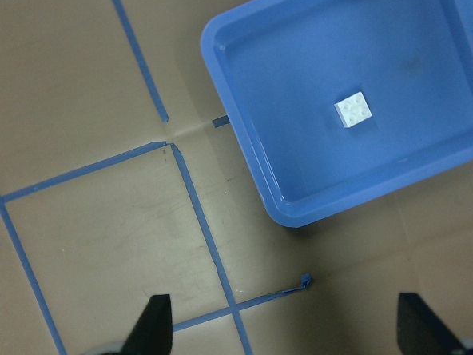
how to center the jaws on the shallow blue plastic tray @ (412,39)? left or right, up or down, how much
No need to be exact.
right: 177 millimeters and up: 177 millimeters
How much approach distance remains between the fingertips and the shallow blue plastic tray? No need to be exact.
approximately 322 millimeters
